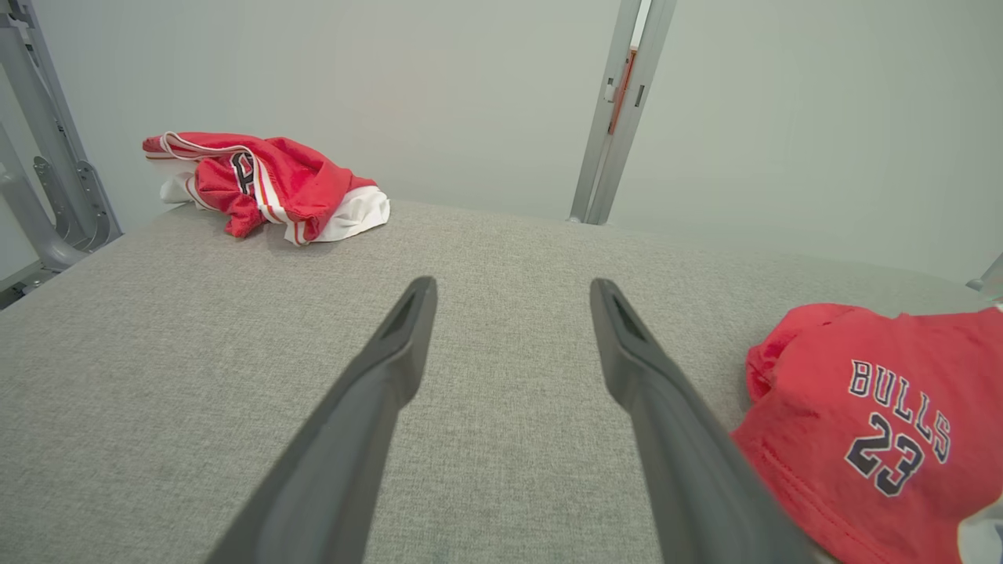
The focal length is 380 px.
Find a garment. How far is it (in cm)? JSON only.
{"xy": [262, 181], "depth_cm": 32.2}
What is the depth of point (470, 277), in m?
0.32
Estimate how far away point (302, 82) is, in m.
0.65
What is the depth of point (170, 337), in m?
0.23
